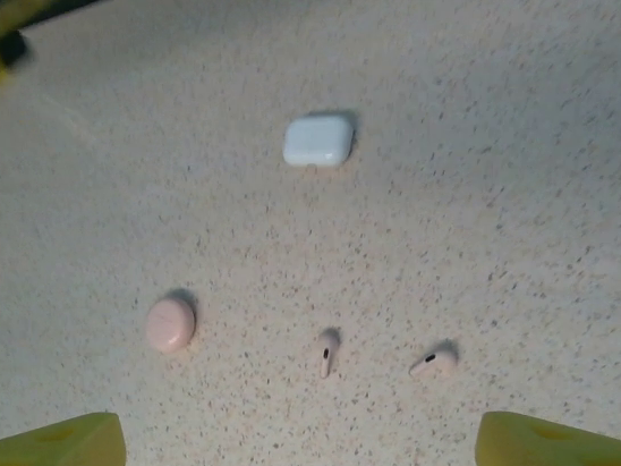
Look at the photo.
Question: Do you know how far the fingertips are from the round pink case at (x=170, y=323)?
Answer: 12.1 in

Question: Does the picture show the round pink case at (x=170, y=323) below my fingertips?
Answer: no

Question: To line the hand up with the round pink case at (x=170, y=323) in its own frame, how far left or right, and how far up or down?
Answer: left 4.2 in, then down 5.4 in

